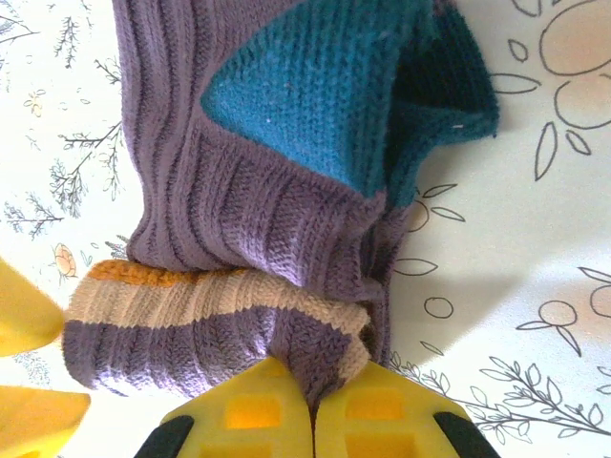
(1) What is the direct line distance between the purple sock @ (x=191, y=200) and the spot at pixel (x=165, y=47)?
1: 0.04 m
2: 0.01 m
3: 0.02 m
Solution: 1
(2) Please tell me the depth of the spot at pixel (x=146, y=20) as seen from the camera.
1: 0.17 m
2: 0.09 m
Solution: 2
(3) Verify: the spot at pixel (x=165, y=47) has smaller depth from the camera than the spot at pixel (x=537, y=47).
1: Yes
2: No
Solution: 2
